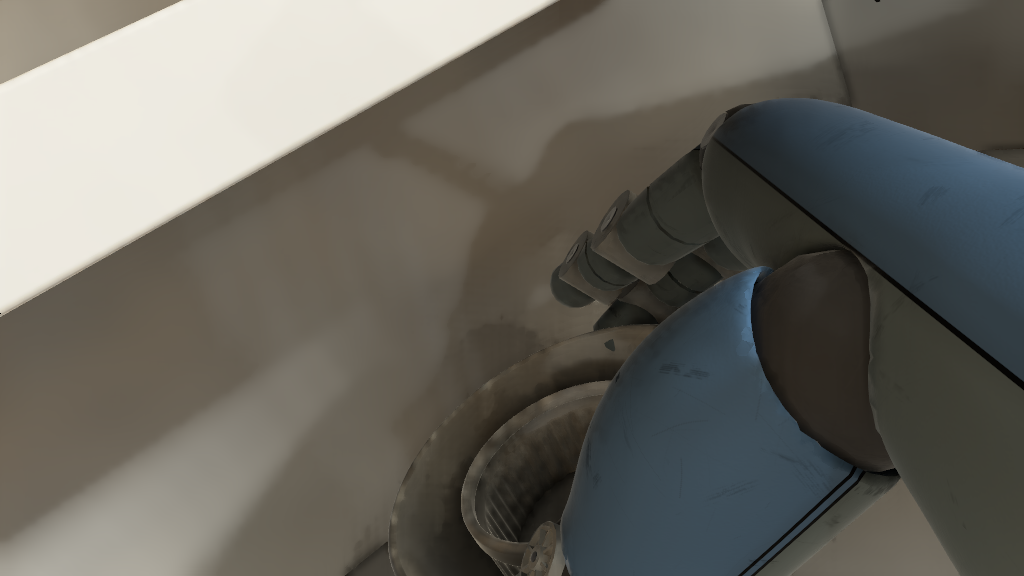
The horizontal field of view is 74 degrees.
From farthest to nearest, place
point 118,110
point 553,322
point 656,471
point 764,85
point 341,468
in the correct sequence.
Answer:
1. point 764,85
2. point 553,322
3. point 341,468
4. point 656,471
5. point 118,110

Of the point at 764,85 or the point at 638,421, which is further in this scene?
the point at 764,85

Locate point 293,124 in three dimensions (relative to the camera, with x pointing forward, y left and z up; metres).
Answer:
(0.075, 0.024, 0.018)

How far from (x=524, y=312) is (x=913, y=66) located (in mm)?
307

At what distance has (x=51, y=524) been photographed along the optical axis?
305 millimetres

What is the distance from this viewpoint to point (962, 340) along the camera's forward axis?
3.30 inches

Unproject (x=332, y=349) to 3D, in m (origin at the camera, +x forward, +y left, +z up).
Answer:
(0.351, 0.093, -0.032)

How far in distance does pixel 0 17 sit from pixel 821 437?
331 millimetres

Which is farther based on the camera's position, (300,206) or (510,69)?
(510,69)

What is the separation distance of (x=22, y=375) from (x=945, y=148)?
34.1cm

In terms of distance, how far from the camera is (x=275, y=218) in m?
0.329

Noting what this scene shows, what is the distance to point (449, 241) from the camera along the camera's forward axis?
372mm

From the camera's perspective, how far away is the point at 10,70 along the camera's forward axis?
275 mm

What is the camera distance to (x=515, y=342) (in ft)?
1.310

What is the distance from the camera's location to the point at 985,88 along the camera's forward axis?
417 mm

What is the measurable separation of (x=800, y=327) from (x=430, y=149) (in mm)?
280

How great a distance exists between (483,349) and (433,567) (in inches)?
5.70

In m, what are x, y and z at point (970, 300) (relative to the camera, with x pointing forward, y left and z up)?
(0.085, -0.058, -0.002)

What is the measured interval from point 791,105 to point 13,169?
15.4 cm

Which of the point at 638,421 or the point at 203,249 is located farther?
the point at 203,249

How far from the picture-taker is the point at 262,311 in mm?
333

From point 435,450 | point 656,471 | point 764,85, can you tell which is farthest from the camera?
point 764,85

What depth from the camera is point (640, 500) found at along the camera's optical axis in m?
0.123
